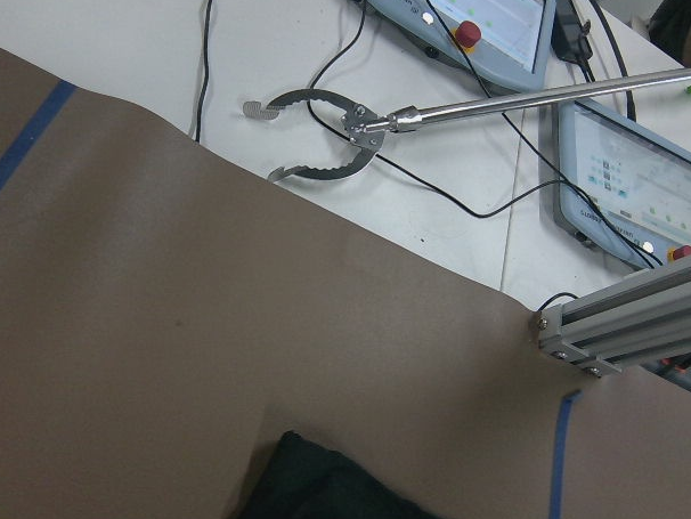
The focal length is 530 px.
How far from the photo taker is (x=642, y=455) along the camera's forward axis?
411 millimetres

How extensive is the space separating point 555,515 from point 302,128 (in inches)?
15.52

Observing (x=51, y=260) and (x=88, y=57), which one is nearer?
(x=51, y=260)

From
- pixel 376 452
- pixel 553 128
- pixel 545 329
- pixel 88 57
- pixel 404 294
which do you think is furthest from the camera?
pixel 553 128

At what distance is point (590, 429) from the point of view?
0.398 meters

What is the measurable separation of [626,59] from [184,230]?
0.821 meters

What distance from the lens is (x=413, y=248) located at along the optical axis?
52.9cm

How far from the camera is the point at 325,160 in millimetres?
523

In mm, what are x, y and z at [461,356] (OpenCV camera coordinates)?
(82, 68, 374)

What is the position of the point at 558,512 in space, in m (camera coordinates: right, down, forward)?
(0.145, 0.173, 0.361)

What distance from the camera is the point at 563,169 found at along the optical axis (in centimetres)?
63.7

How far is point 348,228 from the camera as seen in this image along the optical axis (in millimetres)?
374

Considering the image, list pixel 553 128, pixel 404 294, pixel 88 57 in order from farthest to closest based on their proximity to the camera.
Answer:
1. pixel 553 128
2. pixel 88 57
3. pixel 404 294

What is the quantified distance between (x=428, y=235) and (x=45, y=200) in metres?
0.353

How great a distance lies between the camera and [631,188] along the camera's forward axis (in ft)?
2.214

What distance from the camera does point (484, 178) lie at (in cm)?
60.9

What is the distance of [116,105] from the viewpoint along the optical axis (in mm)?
334

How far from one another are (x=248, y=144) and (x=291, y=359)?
0.806 ft

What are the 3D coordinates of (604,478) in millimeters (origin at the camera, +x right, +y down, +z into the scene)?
(191, 161, 388)

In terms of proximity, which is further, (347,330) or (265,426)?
(347,330)

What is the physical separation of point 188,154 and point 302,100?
8.10 inches

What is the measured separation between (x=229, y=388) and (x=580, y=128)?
579 millimetres

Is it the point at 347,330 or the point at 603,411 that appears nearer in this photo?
the point at 347,330
